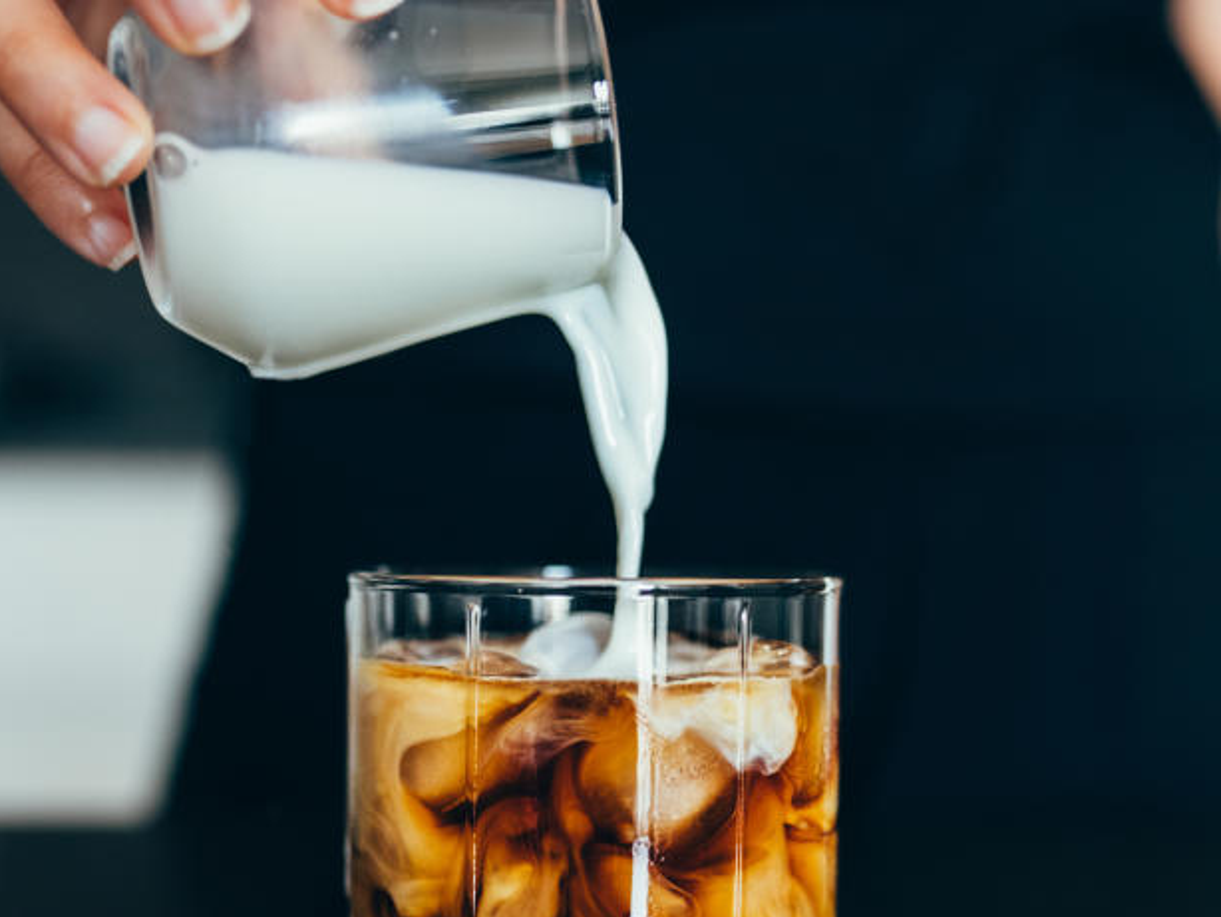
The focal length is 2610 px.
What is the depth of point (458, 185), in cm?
43.2
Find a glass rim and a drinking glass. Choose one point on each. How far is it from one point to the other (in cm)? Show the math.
Glass rim: pixel (593, 585), depth ≈ 42.4 cm
Drinking glass: pixel (591, 856), depth ≈ 42.5 cm
Offset across the image ≈ 4.4 cm
Depth offset = 42.5 − 42.4 = 0.1 cm
Total distance = √(offset across the image² + depth offset²) = √(4.4² + 0.1²) = 4.4 cm
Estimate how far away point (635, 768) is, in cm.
42.5
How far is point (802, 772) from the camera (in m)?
0.448
